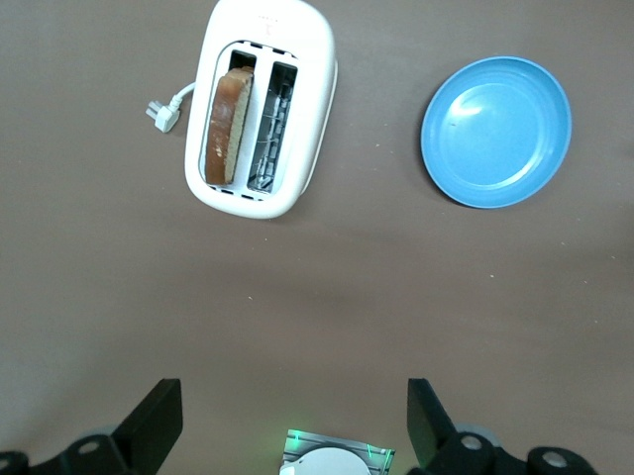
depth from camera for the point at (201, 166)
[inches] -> Approx. 15.7 inches
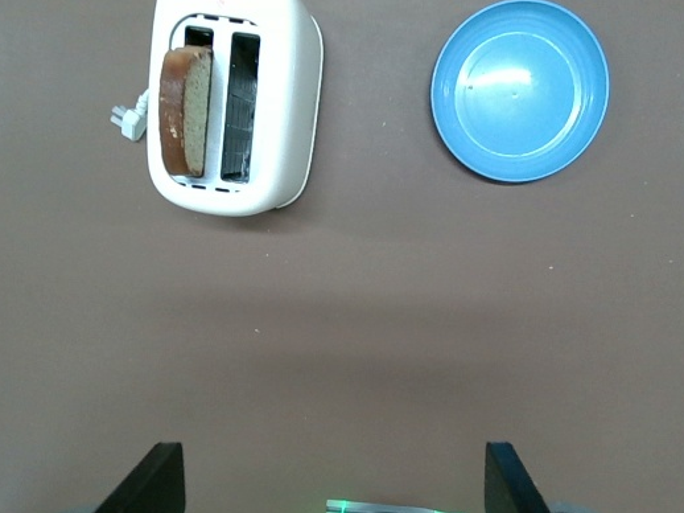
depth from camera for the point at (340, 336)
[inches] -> Approx. 25.9 inches
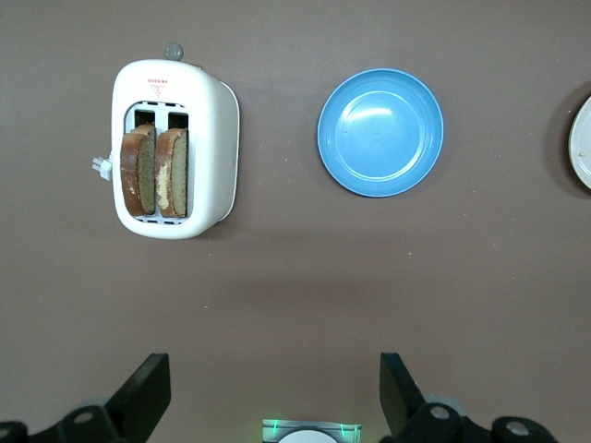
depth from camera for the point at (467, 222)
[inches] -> Approx. 24.2 inches
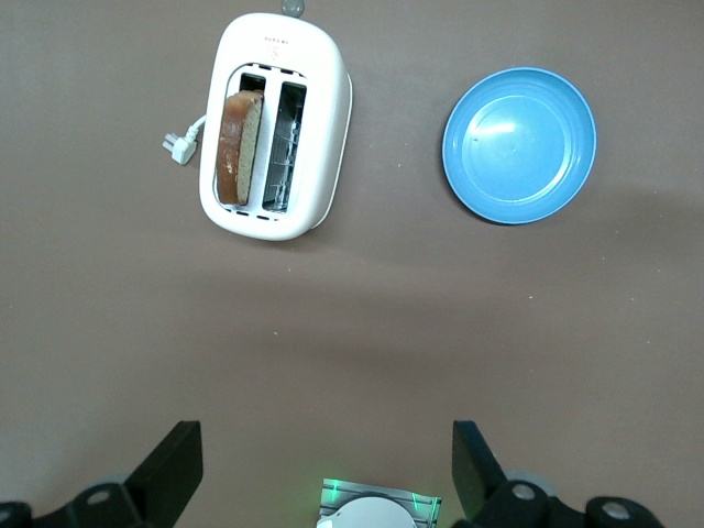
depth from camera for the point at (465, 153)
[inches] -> Approx. 22.5 inches
